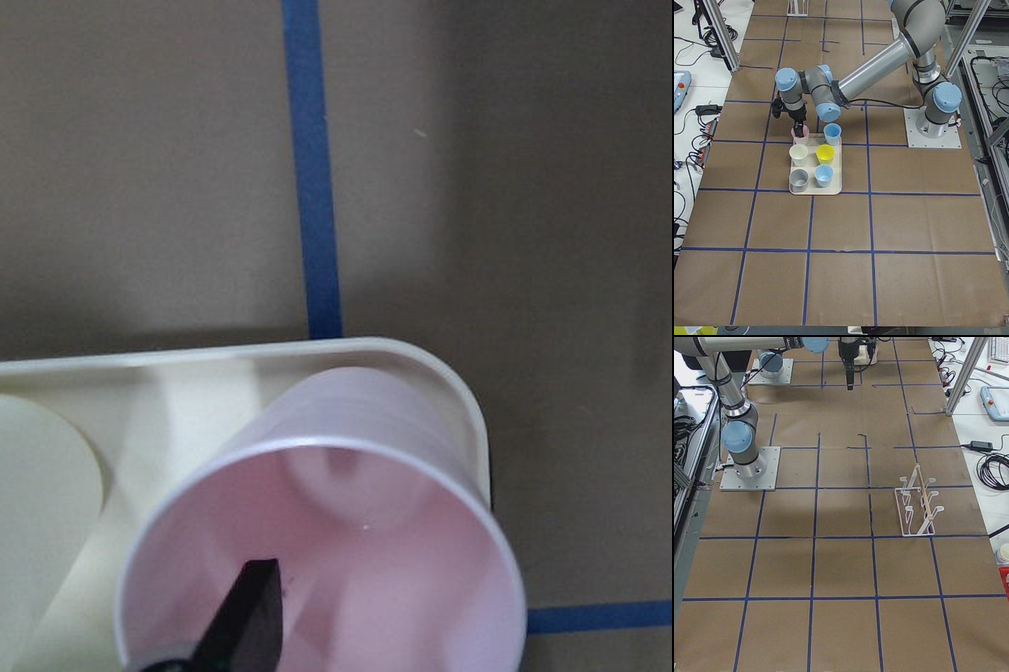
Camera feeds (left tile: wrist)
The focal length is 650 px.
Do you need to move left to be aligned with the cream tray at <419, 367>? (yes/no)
Yes.

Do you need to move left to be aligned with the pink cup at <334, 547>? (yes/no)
Yes.

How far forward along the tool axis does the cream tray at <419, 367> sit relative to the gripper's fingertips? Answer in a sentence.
Looking down the gripper's axis, the fingertips are behind the cream tray at <419, 367> by 3.8 cm.

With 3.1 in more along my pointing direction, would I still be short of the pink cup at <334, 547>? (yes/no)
No.

